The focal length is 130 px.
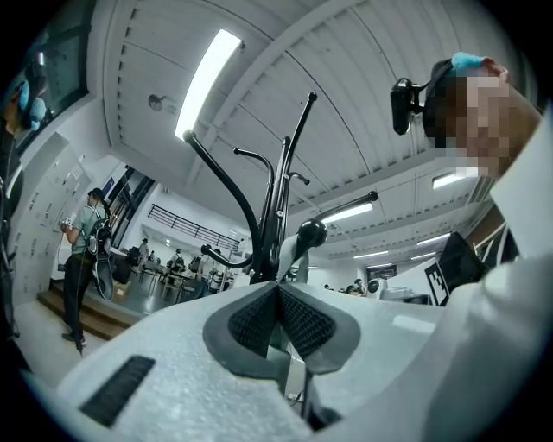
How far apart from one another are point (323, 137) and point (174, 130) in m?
1.757

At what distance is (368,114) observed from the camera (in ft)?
3.403

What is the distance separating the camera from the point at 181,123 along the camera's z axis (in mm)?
1005

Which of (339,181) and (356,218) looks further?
(356,218)

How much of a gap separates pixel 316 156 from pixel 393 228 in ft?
9.399

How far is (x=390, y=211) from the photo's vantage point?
238.1 cm

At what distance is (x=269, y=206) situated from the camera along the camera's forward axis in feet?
0.804

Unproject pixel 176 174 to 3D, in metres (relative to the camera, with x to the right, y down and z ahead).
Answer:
(-2.118, -0.926, 2.273)

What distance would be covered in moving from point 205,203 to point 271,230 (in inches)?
137.55

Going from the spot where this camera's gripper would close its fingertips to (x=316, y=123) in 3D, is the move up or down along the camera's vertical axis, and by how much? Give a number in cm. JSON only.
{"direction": "up", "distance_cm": 115.4}

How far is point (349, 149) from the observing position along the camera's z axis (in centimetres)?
148.5

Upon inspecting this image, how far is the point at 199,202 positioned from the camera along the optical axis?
10.263 feet

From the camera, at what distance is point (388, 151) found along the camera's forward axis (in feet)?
4.391

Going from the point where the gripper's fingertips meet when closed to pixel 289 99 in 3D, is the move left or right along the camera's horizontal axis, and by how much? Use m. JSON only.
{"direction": "right", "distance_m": 0.122}

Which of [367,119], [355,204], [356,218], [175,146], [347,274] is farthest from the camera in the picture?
[347,274]

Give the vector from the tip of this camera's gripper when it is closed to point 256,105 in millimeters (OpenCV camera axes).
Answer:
(-245, -1313, 1065)

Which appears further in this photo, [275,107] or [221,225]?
[221,225]

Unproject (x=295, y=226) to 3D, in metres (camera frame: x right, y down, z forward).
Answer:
(0.484, 0.218, 3.562)

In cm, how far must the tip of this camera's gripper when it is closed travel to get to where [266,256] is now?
8.5

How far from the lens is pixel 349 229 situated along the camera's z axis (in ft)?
10.947

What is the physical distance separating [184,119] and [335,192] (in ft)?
7.636

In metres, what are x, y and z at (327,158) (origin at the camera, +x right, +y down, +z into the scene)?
(0.694, -0.847, 1.671)

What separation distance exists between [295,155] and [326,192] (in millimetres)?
926

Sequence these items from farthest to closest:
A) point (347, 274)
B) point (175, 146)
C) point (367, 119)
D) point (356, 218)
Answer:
point (347, 274)
point (356, 218)
point (175, 146)
point (367, 119)

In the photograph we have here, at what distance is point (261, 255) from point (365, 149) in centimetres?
196.6

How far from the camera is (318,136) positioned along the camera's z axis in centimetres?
142.4

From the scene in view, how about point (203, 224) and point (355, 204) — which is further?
point (203, 224)
